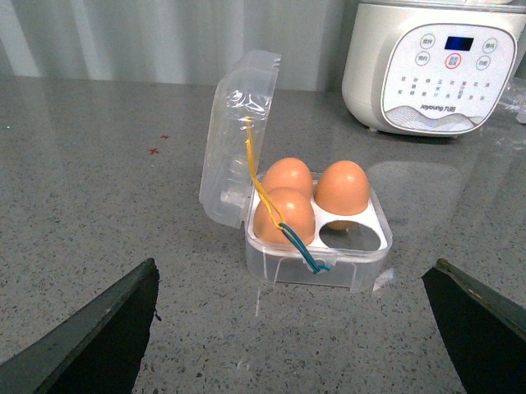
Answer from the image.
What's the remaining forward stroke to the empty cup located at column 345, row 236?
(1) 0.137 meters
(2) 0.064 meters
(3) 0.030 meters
1
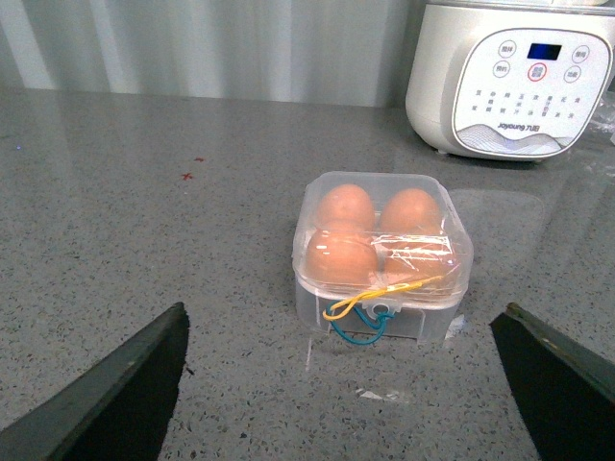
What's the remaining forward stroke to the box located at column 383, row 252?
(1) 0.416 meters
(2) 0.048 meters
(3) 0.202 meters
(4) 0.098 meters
4
